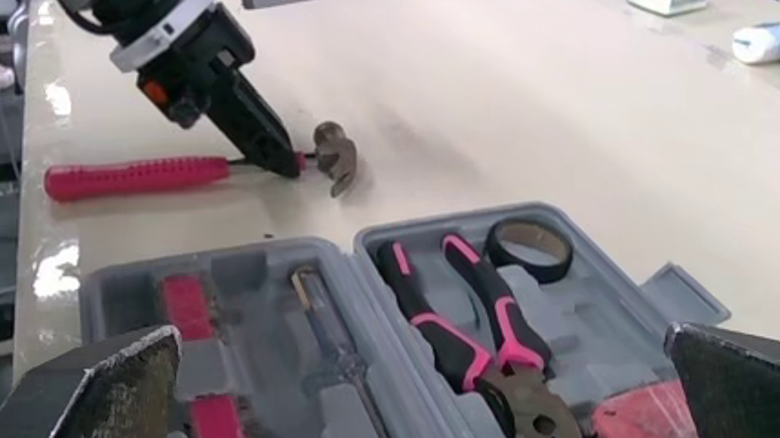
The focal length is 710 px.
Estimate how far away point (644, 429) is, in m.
0.267
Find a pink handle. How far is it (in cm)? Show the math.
Position in the image: (171, 173)
Edge pixels: (46, 186), (227, 170)
Apparent size = sqrt((227 - 46)^2 + (186 - 170)^2) = 182 px
True size ≈ 10.2 cm
Depth = focal length * true size / apparent size = 710 * 10.2 / 182 = 39.8 cm
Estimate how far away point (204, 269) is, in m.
0.338
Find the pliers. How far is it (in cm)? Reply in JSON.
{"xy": [535, 418], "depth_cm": 27.1}
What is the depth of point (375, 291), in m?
0.323
